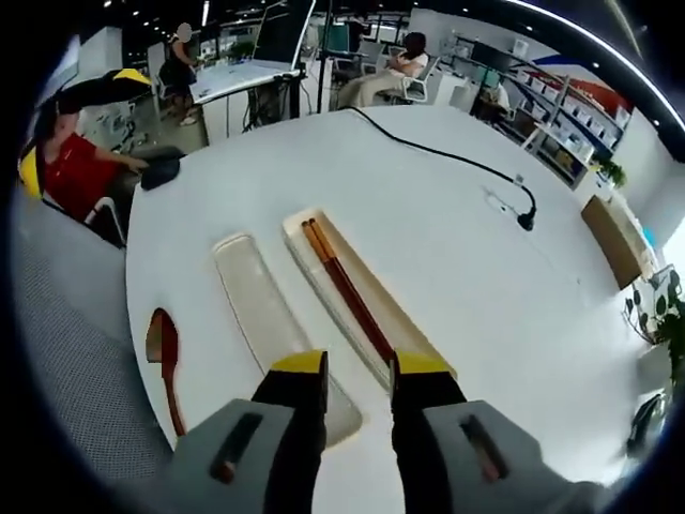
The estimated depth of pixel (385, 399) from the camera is 0.164 meters.
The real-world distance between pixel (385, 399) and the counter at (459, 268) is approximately 0.177 meters.
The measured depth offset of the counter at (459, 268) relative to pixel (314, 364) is 0.171 meters.
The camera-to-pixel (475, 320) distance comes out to 0.218 meters.
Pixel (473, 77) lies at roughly 2.868 meters from the camera.
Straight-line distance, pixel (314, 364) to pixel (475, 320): 0.201 meters.
